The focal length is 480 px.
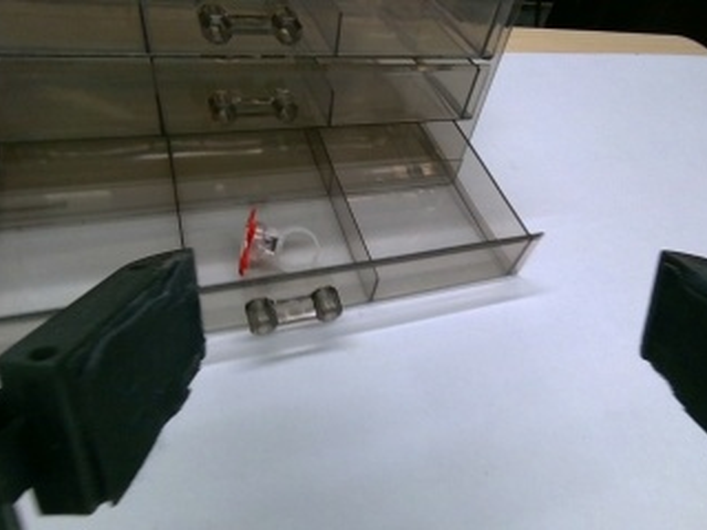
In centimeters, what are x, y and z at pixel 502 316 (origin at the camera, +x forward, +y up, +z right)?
(21.3, -2.4, 6.8)

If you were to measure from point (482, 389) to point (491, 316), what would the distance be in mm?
37

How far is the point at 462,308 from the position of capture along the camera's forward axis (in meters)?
0.21

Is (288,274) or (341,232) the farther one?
(341,232)

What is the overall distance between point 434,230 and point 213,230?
107 mm

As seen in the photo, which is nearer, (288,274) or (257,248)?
(288,274)

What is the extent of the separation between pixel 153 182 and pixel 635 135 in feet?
1.07

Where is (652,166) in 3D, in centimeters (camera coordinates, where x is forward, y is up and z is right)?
(31.5, 6.8, 20.8)

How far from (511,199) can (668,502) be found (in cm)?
16.3

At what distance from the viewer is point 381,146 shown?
279 millimetres

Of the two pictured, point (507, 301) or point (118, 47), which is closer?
point (118, 47)

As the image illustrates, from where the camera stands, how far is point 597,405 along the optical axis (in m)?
0.19

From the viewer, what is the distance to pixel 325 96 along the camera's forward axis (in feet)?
0.69

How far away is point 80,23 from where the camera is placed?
0.17 meters

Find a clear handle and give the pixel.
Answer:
[290,310]

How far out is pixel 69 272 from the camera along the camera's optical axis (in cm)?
19.8

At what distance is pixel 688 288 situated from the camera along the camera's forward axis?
75mm

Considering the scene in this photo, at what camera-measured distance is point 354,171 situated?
10.32 inches
